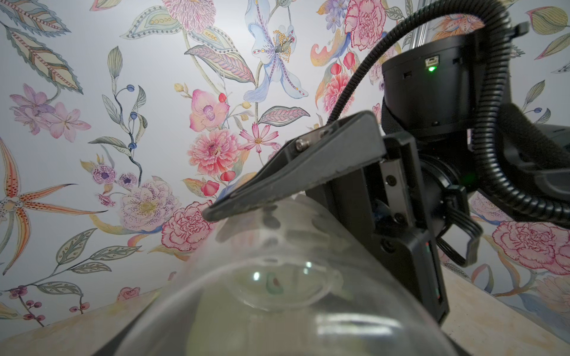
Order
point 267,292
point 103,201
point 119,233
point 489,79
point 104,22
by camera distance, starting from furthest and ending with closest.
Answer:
point 119,233 → point 103,201 → point 104,22 → point 489,79 → point 267,292

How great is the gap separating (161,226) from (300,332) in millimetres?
519

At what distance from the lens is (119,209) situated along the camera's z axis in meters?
0.431

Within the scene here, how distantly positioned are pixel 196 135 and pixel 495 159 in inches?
18.89

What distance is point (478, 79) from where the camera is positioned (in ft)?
0.385

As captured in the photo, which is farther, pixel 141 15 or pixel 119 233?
pixel 119 233

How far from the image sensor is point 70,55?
33.6 centimetres

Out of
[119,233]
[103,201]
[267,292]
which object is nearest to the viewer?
[267,292]

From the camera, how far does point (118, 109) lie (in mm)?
384

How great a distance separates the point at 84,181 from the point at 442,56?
557 millimetres

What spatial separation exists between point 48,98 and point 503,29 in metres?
0.565

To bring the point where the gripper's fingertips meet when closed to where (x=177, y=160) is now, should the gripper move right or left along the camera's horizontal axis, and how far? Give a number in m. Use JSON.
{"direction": "left", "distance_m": 0.241}

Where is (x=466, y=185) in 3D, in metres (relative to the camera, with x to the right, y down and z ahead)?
(0.115, 0.007, 0.124)

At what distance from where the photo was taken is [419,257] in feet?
0.280

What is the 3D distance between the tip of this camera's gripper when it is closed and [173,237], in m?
0.501

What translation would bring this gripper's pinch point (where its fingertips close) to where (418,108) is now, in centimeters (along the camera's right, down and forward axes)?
(8.7, -9.0, 3.3)

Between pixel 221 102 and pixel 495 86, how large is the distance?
1.503ft

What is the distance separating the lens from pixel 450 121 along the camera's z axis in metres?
0.122

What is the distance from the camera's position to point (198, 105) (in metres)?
0.449

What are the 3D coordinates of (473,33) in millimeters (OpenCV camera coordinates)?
(107, -74, 112)

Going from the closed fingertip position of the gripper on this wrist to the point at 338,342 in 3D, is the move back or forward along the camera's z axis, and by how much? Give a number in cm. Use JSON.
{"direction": "back", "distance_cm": 3.6}

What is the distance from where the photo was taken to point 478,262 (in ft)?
2.074

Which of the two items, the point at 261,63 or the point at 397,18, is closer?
the point at 261,63

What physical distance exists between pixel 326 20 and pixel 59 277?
0.840m

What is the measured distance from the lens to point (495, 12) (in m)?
0.103

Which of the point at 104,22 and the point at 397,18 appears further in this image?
the point at 397,18

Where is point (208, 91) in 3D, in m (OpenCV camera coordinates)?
(-0.167, -0.173, 0.450)
